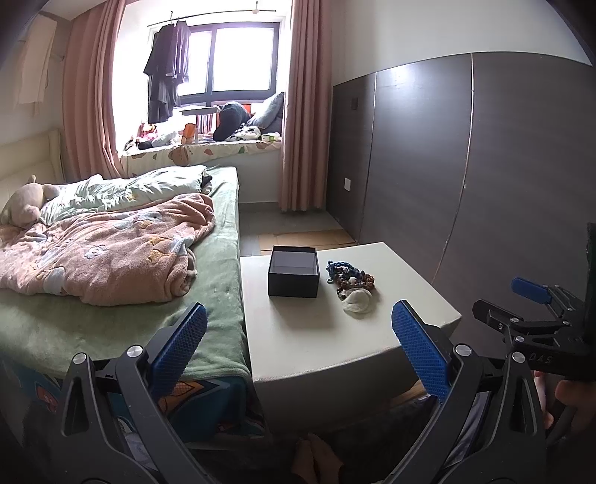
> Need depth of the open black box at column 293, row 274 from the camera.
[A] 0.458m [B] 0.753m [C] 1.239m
A
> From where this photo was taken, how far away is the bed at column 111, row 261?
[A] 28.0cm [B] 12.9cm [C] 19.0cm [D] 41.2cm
D
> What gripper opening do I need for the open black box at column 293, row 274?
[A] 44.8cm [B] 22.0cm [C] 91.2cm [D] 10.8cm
D
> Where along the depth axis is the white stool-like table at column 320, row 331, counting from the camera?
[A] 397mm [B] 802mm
A
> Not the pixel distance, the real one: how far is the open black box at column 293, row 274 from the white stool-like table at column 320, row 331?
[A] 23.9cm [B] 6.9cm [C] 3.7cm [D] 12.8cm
D
